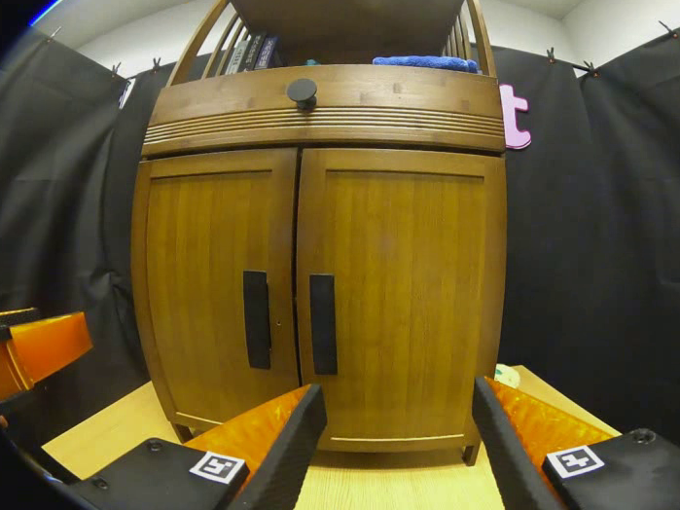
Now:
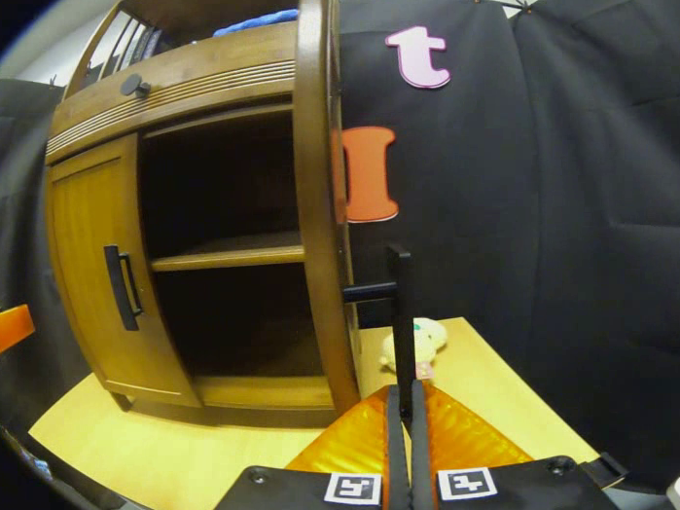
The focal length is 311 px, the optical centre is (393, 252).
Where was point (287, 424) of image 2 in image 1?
[396, 465]
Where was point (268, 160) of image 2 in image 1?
hidden
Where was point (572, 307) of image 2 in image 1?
[622, 356]
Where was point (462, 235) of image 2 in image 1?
[531, 288]
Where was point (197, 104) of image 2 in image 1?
[383, 137]
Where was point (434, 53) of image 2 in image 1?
[518, 113]
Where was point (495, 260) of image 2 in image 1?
[557, 313]
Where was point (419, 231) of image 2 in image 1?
hidden
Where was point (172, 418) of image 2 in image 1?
hidden
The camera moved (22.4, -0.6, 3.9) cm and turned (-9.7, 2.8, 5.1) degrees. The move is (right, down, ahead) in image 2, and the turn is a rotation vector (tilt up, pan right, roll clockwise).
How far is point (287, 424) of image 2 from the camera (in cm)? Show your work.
Match in image 1: (396, 465)
Lens distortion: too large to triangulate
Estimated depth ≈ 53.6 cm
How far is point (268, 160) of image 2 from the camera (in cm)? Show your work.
Match in image 1: hidden, so can't triangulate
Estimated depth ≈ 72.9 cm
